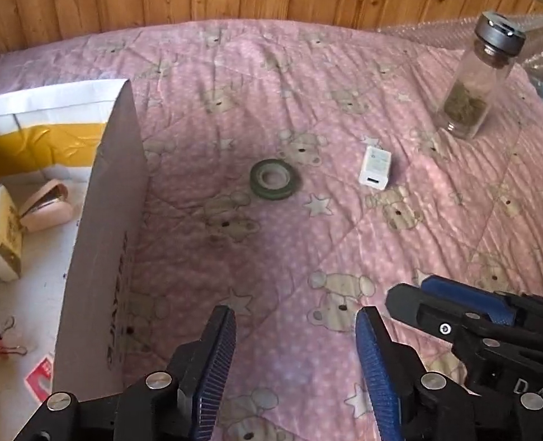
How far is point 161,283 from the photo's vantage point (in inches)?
10.89

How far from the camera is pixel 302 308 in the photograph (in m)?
0.275

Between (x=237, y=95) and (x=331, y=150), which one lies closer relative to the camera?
(x=331, y=150)

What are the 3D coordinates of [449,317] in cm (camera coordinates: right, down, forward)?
(7.4, 4.1, 12.7)

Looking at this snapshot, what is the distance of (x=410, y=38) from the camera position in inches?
23.65

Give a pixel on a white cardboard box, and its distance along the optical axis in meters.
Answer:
[113, 213], 0.219 meters

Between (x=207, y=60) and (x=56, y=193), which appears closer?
(x=56, y=193)

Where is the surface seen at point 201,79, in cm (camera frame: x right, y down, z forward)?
(-9.9, -19.7, 44.6)

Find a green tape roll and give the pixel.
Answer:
(275,178)

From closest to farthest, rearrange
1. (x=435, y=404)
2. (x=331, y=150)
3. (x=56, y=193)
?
(x=435, y=404)
(x=56, y=193)
(x=331, y=150)

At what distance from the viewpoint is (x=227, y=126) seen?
0.392 metres

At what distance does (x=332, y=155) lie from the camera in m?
0.381

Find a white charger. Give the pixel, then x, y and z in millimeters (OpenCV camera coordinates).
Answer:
[377,167], at (111, -57, 351)

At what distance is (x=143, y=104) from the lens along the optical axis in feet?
1.335

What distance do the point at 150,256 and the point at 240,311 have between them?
94 mm

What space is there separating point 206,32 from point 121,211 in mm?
423

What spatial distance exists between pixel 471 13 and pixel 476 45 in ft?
1.110

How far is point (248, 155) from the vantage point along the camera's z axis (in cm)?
36.7

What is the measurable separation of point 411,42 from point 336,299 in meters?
0.583

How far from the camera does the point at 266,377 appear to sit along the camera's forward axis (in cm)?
24.0

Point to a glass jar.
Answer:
(479, 85)
